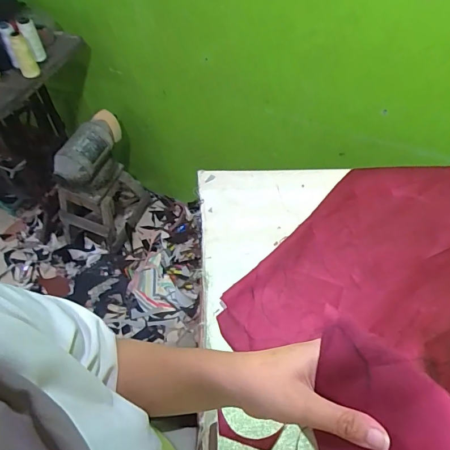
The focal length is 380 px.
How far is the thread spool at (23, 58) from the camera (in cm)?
99.6
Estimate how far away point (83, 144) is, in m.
1.198
